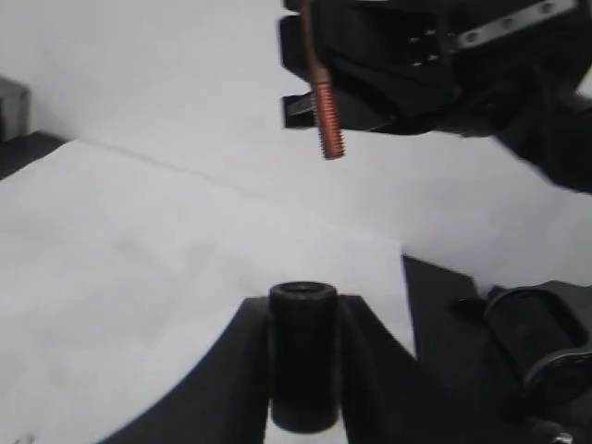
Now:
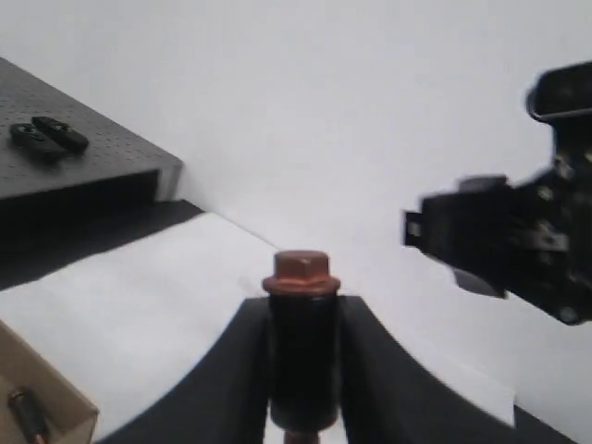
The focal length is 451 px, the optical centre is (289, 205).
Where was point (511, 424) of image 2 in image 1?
[403, 273]
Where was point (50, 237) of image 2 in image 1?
out of view
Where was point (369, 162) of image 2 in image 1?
[235, 53]
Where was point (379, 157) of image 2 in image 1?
[245, 46]
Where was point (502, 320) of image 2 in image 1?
[385, 186]
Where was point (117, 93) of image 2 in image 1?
out of view
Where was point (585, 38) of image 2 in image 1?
out of view
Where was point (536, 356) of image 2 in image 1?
[417, 211]
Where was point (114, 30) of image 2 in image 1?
out of view
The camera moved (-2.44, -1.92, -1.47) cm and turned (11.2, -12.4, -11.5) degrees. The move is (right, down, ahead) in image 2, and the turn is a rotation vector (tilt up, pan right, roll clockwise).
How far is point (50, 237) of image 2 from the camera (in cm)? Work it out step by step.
Match in image 1: out of view, so can't triangulate
Estimated depth ≈ 61.7 cm
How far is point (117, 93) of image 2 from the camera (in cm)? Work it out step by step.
Match in image 1: out of view, so can't triangulate
Estimated depth ≈ 93.5 cm
